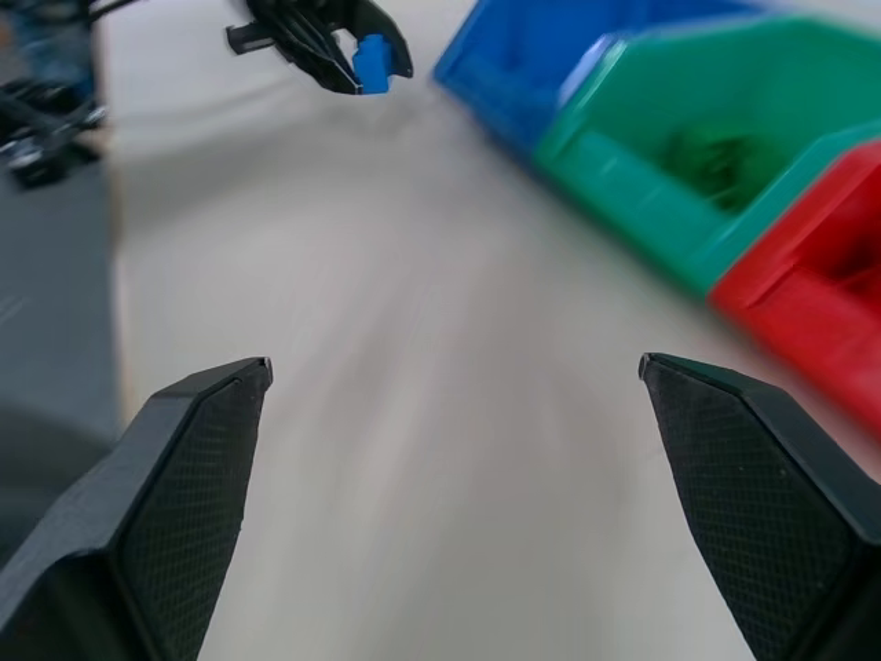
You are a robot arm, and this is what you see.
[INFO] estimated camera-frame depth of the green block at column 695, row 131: 28.1 cm
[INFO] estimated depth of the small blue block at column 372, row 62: 30.6 cm
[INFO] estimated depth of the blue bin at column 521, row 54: 35.2 cm
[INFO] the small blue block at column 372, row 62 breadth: 2.2 cm
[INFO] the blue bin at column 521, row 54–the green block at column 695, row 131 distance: 13.1 cm
